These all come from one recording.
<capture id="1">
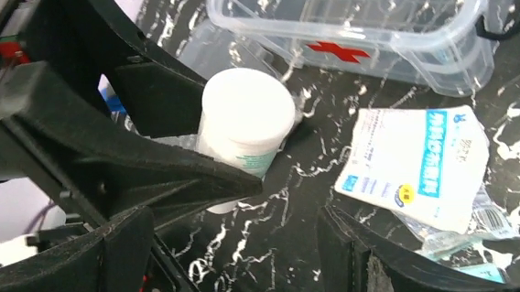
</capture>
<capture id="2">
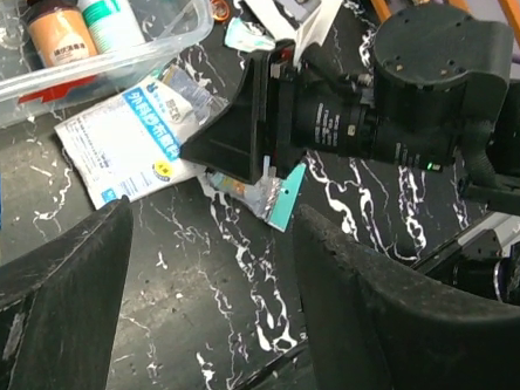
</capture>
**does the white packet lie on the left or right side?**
left

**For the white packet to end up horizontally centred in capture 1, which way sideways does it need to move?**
left

